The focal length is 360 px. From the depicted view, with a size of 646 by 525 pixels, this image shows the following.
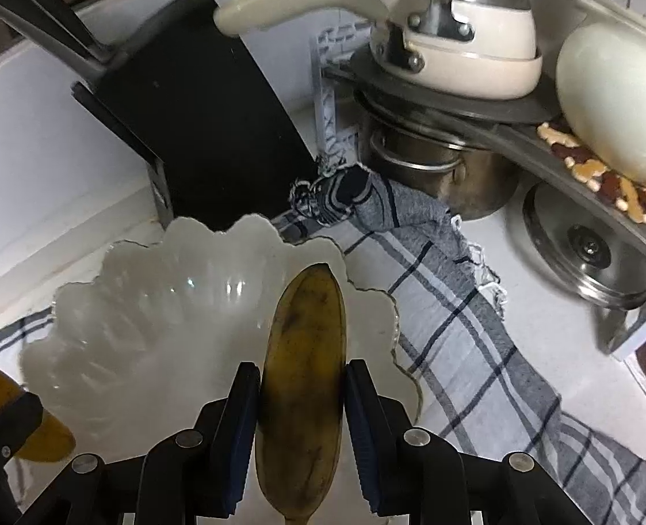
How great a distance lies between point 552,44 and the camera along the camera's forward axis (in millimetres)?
269

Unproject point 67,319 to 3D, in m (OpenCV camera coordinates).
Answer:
(-0.209, 0.045, 0.234)

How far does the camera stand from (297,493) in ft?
0.319

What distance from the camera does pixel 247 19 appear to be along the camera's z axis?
172mm

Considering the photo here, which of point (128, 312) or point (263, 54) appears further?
point (263, 54)

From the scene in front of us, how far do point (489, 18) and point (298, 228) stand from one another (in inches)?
10.25

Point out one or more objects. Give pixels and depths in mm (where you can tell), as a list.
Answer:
- brown-spotted banana (308,320): 115 mm
- white lidded pot (635,113)

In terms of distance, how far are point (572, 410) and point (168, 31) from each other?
42.0cm

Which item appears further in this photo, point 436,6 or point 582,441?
point 436,6

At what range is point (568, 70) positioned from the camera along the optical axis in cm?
20.3

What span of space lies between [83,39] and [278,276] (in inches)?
9.11

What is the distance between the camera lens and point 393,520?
0.615 ft

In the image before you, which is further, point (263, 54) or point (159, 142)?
point (263, 54)

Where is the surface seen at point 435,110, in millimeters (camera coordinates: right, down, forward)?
(94, -125, 265)

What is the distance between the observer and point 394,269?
1.027 ft

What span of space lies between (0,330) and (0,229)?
0.384ft

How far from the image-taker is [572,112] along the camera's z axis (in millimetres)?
220

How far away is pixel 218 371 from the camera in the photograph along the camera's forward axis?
257 millimetres
